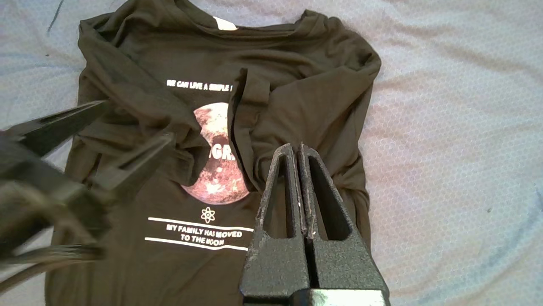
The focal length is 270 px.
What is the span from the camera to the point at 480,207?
1.184ft

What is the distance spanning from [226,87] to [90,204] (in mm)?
244

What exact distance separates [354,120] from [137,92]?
282 millimetres

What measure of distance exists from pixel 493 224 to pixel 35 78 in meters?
0.661

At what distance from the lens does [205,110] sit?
37.3cm

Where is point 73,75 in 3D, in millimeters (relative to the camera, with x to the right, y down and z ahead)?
(-284, -111, 385)

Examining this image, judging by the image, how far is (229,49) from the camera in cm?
37.8

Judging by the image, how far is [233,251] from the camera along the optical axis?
35.7 cm

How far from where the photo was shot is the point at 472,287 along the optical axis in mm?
352

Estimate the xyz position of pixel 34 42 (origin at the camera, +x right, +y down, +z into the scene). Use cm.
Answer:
(-34.1, -15.9, 38.8)

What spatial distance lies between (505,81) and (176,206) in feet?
1.580

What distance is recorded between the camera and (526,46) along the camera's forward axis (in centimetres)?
37.1

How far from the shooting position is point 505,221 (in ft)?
1.172

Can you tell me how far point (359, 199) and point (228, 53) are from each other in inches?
10.39

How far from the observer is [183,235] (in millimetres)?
364

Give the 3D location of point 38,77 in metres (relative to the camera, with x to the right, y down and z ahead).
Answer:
(-0.333, -0.109, 0.385)

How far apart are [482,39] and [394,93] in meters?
0.144

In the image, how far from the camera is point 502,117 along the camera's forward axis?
36.9cm
